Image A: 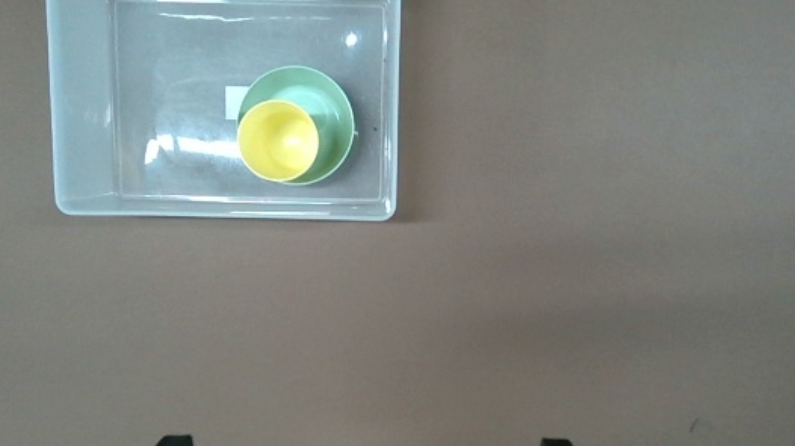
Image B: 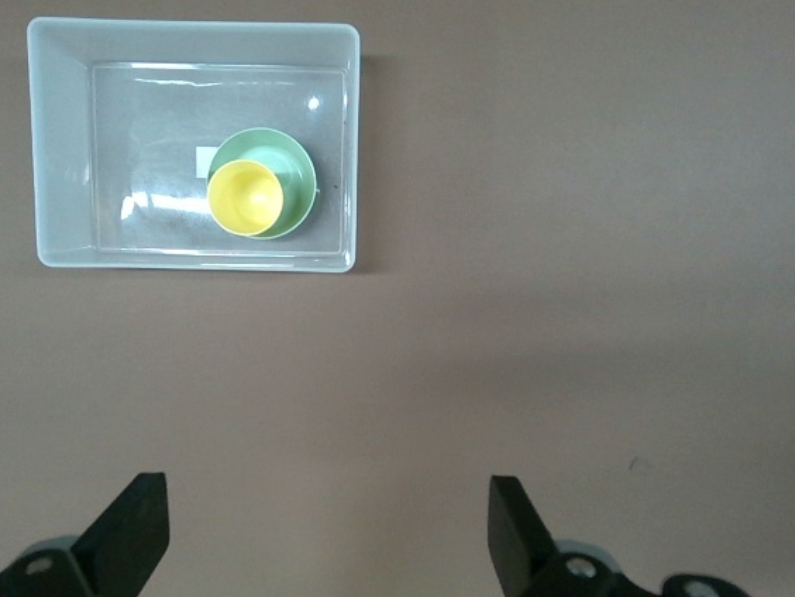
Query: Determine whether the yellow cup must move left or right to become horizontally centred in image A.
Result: Right
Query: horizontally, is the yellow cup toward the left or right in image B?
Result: Left
